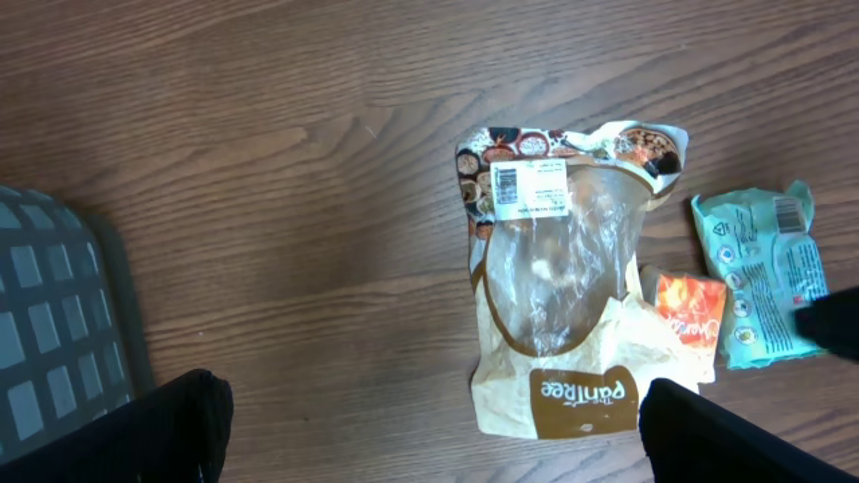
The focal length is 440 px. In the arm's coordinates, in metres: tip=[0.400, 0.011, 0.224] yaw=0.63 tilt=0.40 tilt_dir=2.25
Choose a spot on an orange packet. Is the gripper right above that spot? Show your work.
Orange packet: pixel (685, 295)
Spot straight below the gripper: (435, 271)
Gap right in the image: about 0.169 m
Gap up in the image: about -0.011 m
Image right, in the arm's axes = (cos(yaw), sin(yaw)) = (cos(0.63), sin(0.63)) = (0.808, 0.589)
Image up, in the arm's axes = (-sin(yaw), cos(yaw)) = (-0.589, 0.808)
Move = gap right * image right + gap up * image up = 0.169 * (0.808, 0.589) + (-0.011) * (-0.589, 0.808) = (0.143, 0.091) m
Goal = tip + move = (0.400, 0.011) + (0.143, 0.091) = (0.543, 0.102) m
Length of the move = sqrt(0.143^2 + 0.091^2) = 0.169 m
Lined up (within 0.02 m)? 0.169 >= 0.02, so no
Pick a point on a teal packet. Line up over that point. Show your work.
Teal packet: pixel (753, 222)
Spot straight below the gripper: (435, 271)
Gap right in the image: about 0.217 m
Gap up in the image: about 0.040 m
Image right, in the arm's axes = (cos(yaw), sin(yaw)) = (cos(0.63), sin(0.63)) = (0.808, 0.589)
Image up, in the arm's axes = (-sin(yaw), cos(yaw)) = (-0.589, 0.808)
Move = gap right * image right + gap up * image up = 0.217 * (0.808, 0.589) + 0.040 * (-0.589, 0.808) = (0.152, 0.160) m
Goal = tip + move = (0.400, 0.011) + (0.152, 0.160) = (0.552, 0.171) m
Length of the move = sqrt(0.152^2 + 0.160^2) = 0.221 m
Lined up already (within 0.02 m)? 0.221 >= 0.02, so no
